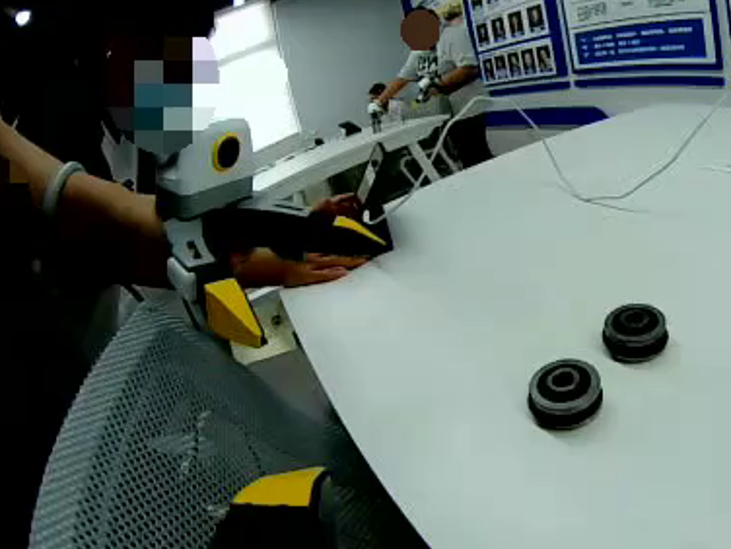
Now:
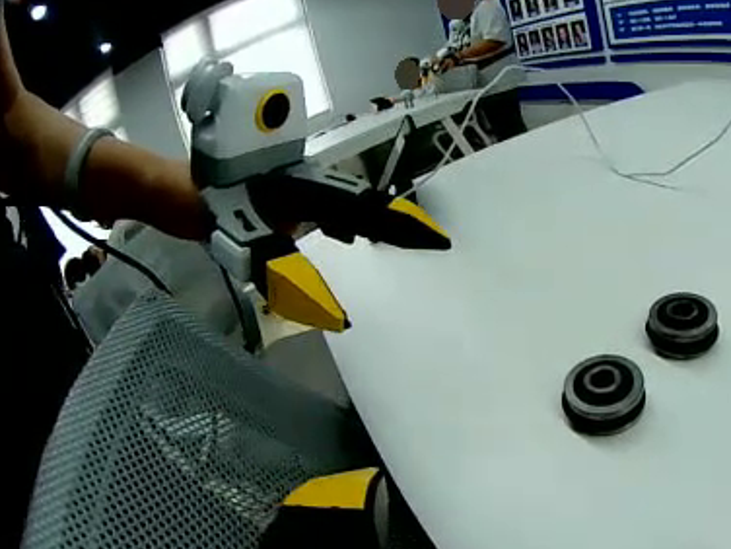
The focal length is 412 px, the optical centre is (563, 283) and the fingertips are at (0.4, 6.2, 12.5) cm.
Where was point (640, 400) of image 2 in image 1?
[598, 397]
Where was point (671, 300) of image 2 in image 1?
[625, 310]
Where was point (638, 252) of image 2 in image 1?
[595, 268]
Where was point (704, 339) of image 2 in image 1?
[655, 343]
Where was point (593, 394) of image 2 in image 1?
[555, 392]
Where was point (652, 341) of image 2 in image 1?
[607, 347]
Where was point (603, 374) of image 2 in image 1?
[564, 376]
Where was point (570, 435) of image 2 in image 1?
[535, 430]
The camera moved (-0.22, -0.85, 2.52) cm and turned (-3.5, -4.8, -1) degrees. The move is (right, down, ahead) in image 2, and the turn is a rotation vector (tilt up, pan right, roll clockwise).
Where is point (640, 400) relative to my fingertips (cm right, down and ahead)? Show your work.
Match in image 1: (598, 397)
Lens distortion: small
With the camera's turn undone = (598, 397) rotated by (3.5, 4.8, 1) degrees = (631, 372)
Parallax in y = 372 - 400 = -28 px
Pixels from centre = 372 - 283 = 89 px
Depth = (focal length * move down - pixels from centre * move ahead) / parallax = (412 * (-0.85) - 89 * 2.52) / (-28) = (-350.2 - 224.28) / (-28) = -574.48 / (-28) = 20.5 cm
Right of the camera: about 4.0 cm
Down from the camera: about 6.0 cm
Offset = (right, down, depth) - fingertips = (4.0, 6.0, 20.5) - (0.4, 6.2, 12.5) = (3.6, -0.2, 8.0) cm
Would the fingertips close on that exact spot? no
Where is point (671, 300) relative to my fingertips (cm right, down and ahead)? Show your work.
Match in image 1: (625, 310)
Lens distortion: small
With the camera's turn undone = (625, 310) rotated by (3.5, 4.8, 1) degrees = (660, 286)
Parallax in y = 286 - 300 = -14 px
Pixels from centre = 286 - 283 = 3 px
Depth = (focal length * move down - pixels from centre * move ahead) / parallax = (412 * (-0.85) - 3 * 2.52) / (-14) = (-350.2 - 7.56) / (-14) = -357.76 / (-14) = 25.6 cm
Right of the camera: about 6.9 cm
Down from the camera: about 1.1 cm
Offset = (right, down, depth) - fingertips = (6.9, 1.1, 25.6) - (0.4, 6.2, 12.5) = (6.5, -5.1, 13.1) cm
Would the fingertips close on that exact spot? no
